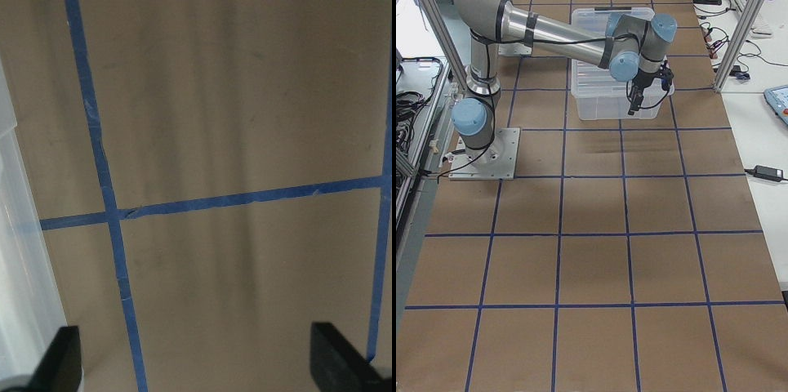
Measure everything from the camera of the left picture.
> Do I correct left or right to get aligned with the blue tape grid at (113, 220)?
My answer: left.
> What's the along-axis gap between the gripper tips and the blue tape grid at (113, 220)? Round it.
17cm along the approach axis.
